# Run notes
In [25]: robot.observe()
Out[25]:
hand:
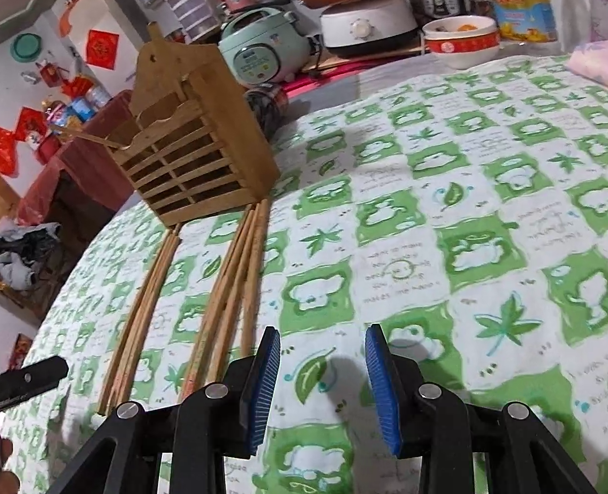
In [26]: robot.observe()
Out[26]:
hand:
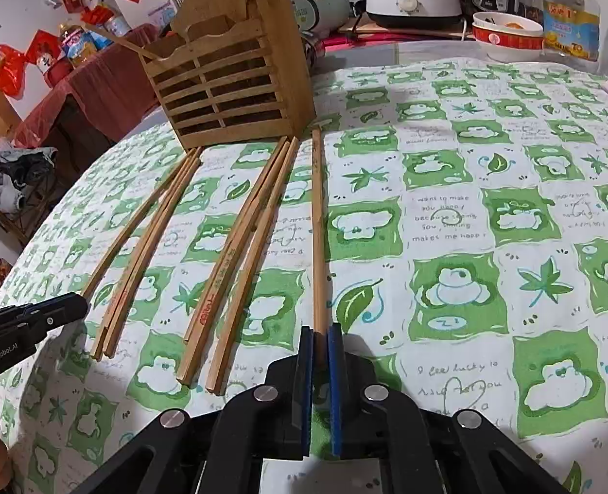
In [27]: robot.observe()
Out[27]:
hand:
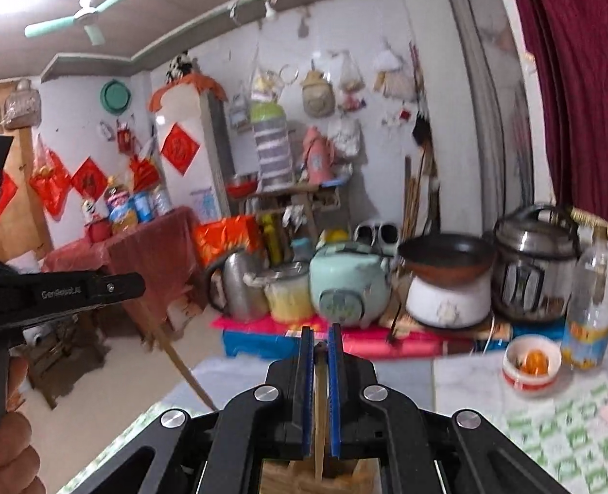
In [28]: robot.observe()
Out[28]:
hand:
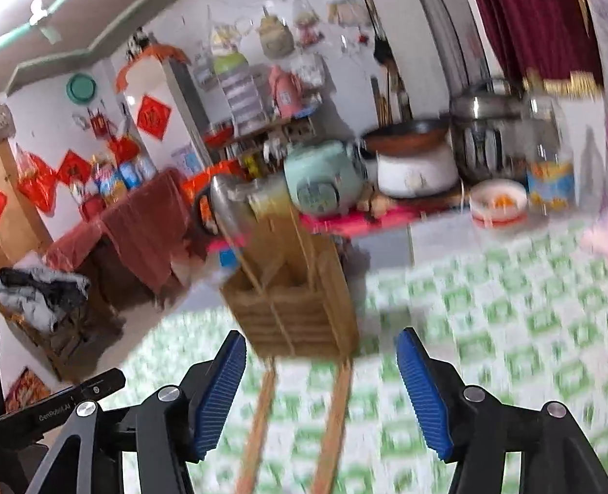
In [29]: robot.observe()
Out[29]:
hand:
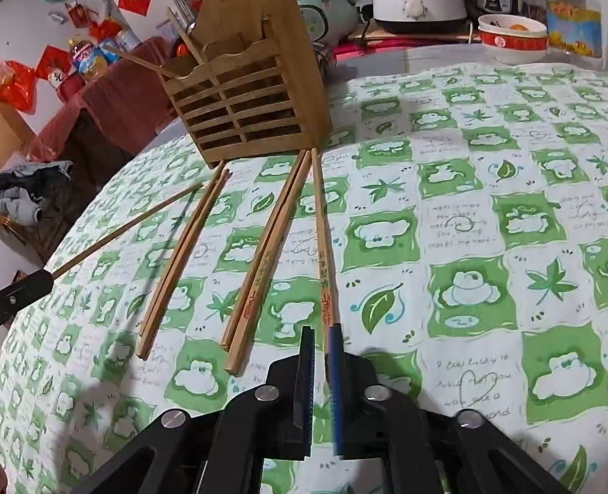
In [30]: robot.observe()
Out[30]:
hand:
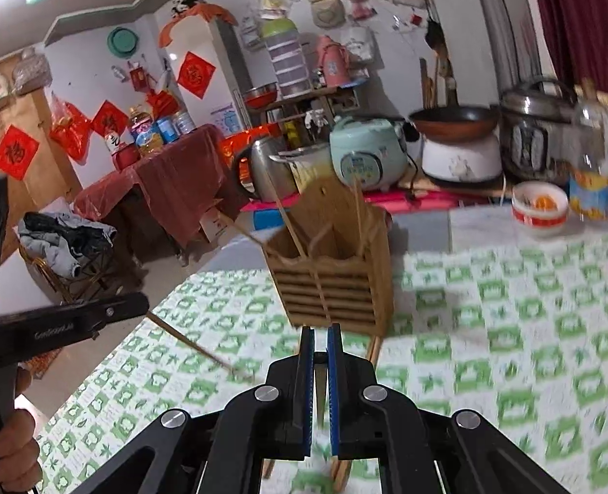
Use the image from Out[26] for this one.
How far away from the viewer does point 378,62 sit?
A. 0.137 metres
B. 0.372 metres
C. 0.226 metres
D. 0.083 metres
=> B
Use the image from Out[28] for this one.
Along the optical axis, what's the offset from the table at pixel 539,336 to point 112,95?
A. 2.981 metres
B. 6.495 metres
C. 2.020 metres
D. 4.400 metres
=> C
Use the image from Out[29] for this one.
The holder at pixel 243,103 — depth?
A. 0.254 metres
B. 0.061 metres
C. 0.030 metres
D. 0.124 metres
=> A
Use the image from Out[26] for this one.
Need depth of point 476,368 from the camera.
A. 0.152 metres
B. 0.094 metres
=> B
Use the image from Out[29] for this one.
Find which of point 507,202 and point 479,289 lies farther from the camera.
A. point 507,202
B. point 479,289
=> A
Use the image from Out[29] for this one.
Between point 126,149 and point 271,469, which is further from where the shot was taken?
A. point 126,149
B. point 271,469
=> A
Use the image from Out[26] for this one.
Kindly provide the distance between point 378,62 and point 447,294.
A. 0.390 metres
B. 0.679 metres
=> A
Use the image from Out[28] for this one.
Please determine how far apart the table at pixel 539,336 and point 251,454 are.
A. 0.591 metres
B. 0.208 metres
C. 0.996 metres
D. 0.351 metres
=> D
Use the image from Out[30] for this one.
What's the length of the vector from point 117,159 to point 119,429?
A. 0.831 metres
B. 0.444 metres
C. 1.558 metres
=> C
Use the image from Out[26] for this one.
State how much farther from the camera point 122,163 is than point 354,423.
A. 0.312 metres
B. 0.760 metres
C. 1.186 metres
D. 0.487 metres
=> A
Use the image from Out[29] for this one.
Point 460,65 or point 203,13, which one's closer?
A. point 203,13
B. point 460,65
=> A
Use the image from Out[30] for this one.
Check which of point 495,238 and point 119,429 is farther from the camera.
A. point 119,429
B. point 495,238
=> B
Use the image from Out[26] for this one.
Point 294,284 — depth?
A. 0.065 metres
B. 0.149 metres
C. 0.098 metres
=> B
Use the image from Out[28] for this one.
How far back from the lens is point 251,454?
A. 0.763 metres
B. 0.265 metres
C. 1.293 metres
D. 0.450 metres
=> B
